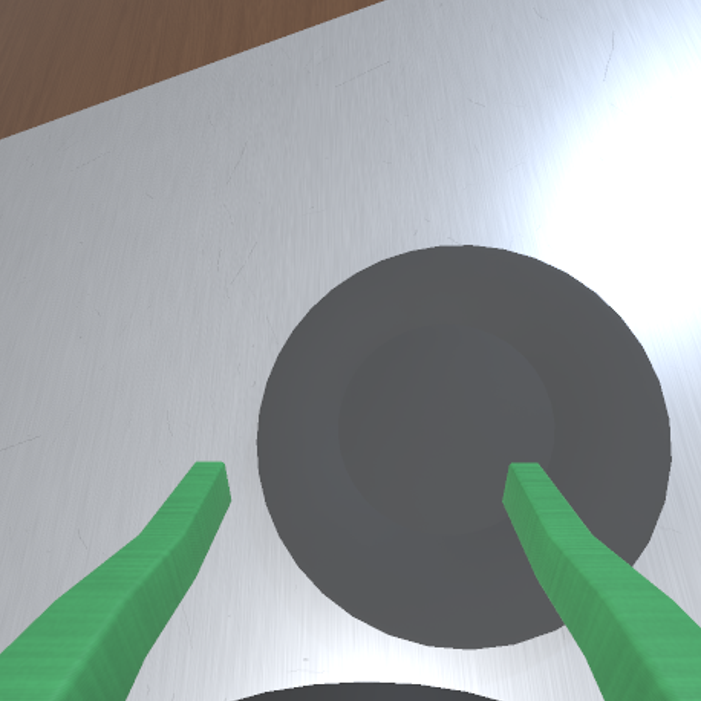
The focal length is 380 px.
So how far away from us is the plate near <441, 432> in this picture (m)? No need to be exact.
Looks like 0.20 m.
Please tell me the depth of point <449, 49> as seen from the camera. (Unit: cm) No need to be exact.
The camera is 31 cm from point <449, 49>.
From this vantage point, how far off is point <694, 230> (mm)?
About 200 mm.
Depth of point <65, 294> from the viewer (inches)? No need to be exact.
It's 14 in away.
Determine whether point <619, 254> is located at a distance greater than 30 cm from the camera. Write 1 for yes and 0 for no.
0
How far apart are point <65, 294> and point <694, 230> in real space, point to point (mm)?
Approximately 448 mm.
